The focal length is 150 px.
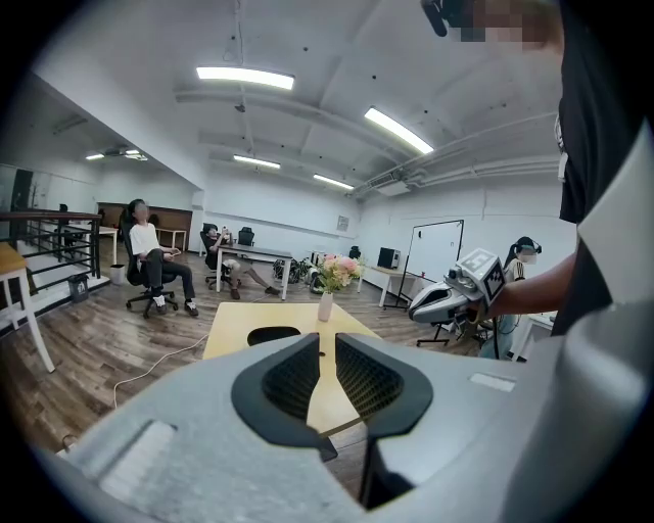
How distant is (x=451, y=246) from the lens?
185.9 centimetres

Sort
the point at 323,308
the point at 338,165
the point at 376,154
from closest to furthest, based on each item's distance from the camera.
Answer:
1. the point at 323,308
2. the point at 376,154
3. the point at 338,165

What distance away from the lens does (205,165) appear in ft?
12.294

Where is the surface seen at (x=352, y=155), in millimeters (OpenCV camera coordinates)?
(657, -2806, 3716)

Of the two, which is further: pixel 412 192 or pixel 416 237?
pixel 412 192

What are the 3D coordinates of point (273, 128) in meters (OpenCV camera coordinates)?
(-1.305, -3.136, 2.930)

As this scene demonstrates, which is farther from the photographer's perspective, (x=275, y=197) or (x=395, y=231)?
(x=275, y=197)

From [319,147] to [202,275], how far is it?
166.13 inches

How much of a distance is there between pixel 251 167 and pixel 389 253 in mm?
5083

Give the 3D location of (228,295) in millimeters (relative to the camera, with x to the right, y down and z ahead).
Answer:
(-1652, 616, 2271)

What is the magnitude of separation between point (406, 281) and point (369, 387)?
412.8 cm

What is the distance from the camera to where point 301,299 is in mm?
2842

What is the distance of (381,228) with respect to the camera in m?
4.916

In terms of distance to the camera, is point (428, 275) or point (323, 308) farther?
point (428, 275)

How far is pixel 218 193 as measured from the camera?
4402mm

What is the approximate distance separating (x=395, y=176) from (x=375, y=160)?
2.611 feet

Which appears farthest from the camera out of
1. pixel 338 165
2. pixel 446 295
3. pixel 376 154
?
pixel 338 165

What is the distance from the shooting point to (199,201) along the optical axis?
4122 mm

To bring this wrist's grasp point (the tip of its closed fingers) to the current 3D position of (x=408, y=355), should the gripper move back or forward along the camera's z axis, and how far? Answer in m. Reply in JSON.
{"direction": "back", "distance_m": 0.050}

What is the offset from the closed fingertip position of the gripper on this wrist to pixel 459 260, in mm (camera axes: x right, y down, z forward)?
(268, -49, 157)

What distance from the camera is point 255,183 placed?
4750 millimetres

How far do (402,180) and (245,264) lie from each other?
3992mm

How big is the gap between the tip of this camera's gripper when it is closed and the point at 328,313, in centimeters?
59.8

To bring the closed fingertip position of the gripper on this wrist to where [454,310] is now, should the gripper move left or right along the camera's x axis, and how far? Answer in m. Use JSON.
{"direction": "right", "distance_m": 0.216}

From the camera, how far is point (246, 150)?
342.5 centimetres

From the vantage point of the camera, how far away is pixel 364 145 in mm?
3201

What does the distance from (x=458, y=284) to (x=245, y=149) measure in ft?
16.577
